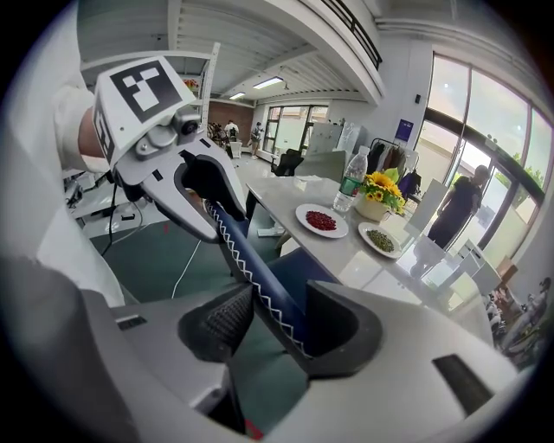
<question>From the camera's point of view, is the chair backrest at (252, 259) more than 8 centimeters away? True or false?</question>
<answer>true</answer>
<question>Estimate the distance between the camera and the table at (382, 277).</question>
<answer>22.4 centimeters</answer>
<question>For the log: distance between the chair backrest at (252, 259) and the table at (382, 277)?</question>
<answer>28.6 centimeters</answer>
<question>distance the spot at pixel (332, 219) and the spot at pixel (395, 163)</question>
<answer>282.0 centimeters</answer>
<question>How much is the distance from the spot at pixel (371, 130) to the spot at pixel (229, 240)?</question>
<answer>371.0 centimeters</answer>
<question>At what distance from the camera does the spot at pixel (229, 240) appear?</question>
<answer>12.9 centimeters</answer>
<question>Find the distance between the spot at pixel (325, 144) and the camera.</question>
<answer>298.6 centimeters</answer>
